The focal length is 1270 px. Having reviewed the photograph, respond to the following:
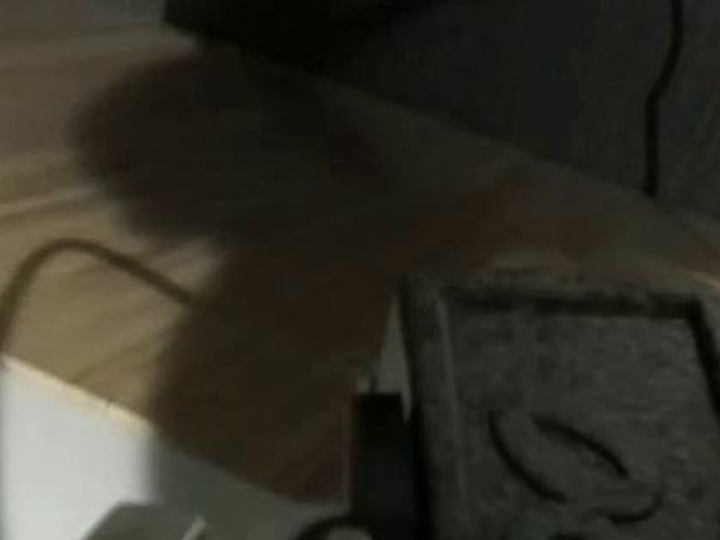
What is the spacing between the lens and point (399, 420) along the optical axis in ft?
0.494

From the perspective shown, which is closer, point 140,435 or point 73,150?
point 140,435

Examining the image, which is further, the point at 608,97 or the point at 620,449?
the point at 608,97

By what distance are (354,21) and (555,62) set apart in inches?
8.61

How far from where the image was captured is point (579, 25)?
1.273m

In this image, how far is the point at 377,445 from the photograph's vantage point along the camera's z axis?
0.145 metres

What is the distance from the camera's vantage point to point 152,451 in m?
0.490

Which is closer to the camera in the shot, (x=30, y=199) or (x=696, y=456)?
(x=696, y=456)

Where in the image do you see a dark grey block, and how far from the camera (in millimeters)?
[612,375], 163 millimeters

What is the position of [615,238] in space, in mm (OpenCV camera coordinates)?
(214, -26, 1059)

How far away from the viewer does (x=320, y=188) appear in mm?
924

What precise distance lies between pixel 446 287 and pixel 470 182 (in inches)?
36.67

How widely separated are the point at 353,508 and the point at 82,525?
12.86 inches

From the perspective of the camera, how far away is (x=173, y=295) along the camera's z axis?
64.0 centimetres

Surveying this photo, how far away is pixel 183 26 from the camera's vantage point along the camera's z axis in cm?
141.4

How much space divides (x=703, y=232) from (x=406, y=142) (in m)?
0.289

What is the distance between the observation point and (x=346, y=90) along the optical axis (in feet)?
4.369

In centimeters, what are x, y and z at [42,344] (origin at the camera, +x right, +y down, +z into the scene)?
(-13.7, 3.2, 54.6)
